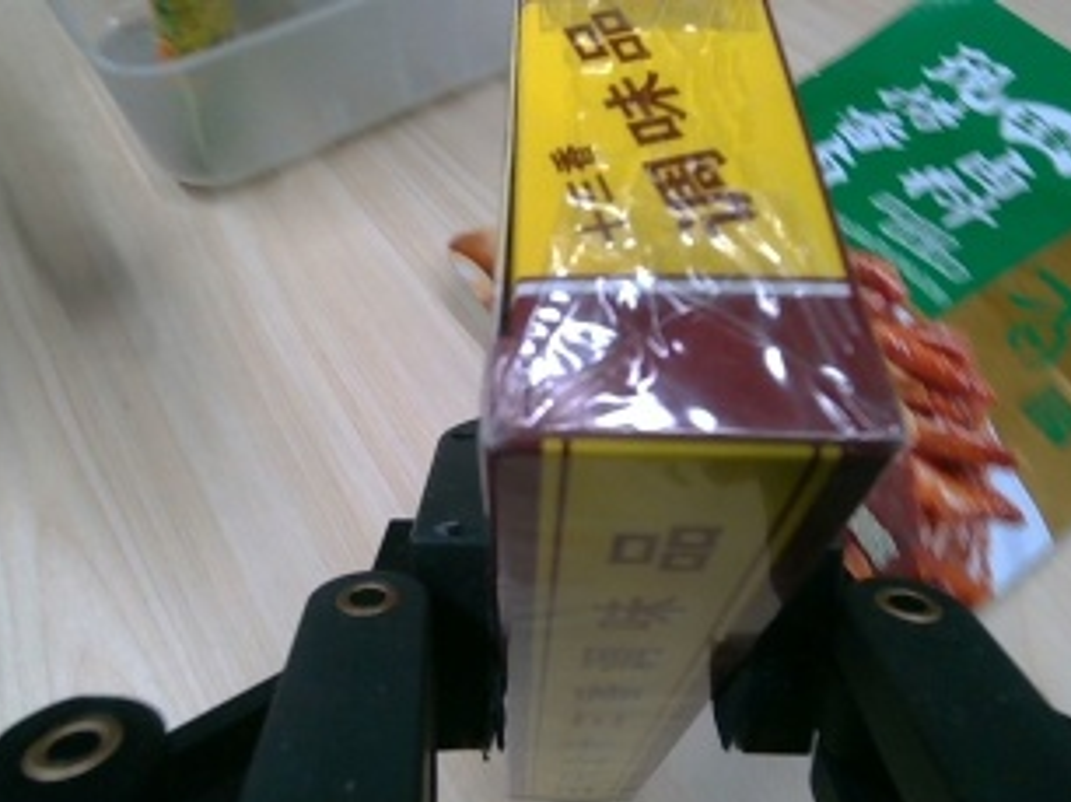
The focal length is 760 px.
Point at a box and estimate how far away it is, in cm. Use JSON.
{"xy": [691, 411], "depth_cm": 4.6}
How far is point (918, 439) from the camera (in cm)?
18.5
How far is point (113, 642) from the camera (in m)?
0.174
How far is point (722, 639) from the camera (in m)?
0.068
